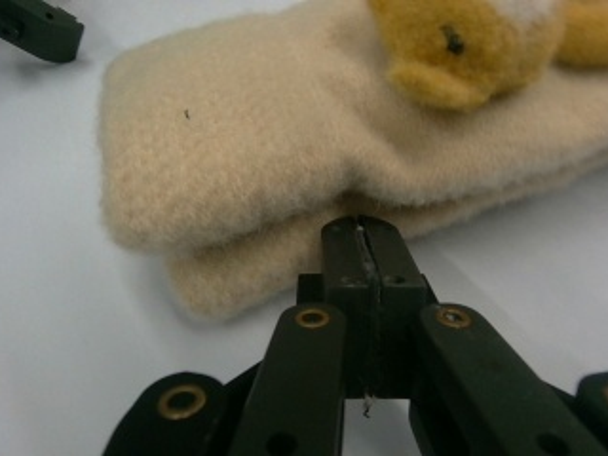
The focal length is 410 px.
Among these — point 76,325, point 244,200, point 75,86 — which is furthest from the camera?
point 75,86

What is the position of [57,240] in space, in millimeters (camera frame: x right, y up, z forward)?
(-80, -4, 137)

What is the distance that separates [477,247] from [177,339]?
88mm

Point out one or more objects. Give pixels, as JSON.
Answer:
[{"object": "orange bear motif", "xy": [451, 42]}]

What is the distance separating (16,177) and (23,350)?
6.7 centimetres

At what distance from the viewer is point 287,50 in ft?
0.36

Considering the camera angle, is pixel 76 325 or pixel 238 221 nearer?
pixel 238 221

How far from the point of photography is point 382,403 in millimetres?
87

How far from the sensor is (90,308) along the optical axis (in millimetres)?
123

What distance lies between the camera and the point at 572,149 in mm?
97

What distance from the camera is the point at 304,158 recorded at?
3.76 inches

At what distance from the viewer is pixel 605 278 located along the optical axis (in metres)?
0.10

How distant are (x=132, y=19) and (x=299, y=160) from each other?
5.95 inches

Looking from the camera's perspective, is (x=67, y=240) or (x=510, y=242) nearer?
(x=510, y=242)

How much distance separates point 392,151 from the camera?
0.333 feet

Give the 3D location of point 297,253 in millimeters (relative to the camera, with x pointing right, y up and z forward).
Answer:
(-1, -6, 98)

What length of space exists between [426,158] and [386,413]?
6.0 cm

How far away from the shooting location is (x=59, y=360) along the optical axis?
11.7 centimetres
